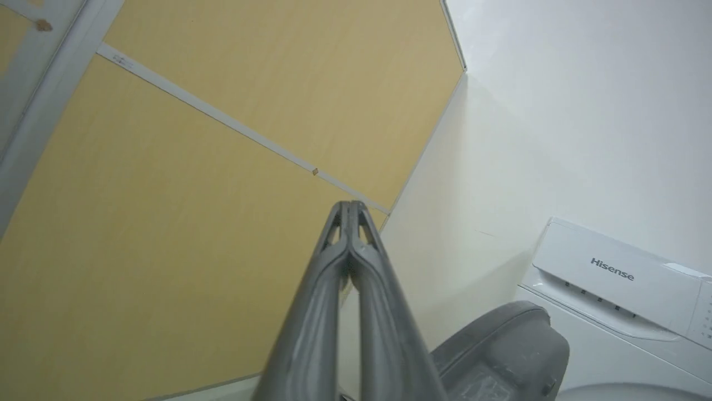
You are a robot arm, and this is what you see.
Q1. nearer the camera? the surface at (629,355) or the surface at (251,378)
(A) the surface at (251,378)
(B) the surface at (629,355)
A1. B

Q2. Of the surface at (635,363) and the surface at (428,258), is the latter farther from the camera?
(A) No
(B) Yes
A2. B

Q3. What depth would a depth sensor at the camera report for the surface at (594,268)?
(A) 190.7 cm
(B) 87.7 cm
(C) 40.4 cm
A3. C

Q4. What is the depth value of the surface at (613,361)?
(A) 35.2 cm
(B) 17.2 cm
(C) 50.2 cm
(D) 24.6 cm
A4. A

Q5. What distance is the surface at (592,283) from the camera at?
(A) 70.6 cm
(B) 39.5 cm
A5. B

Q6. If I drew a straight line from the surface at (428,258) to the surface at (613,361), how long would it be?
(A) 17.3 cm
(B) 68.5 cm
(C) 27.4 cm
(D) 43.3 cm
A6. B

Q7. Estimate the distance that separates the surface at (629,355) and the surface at (635,363). Measure in cm.
A7. 1.3 cm

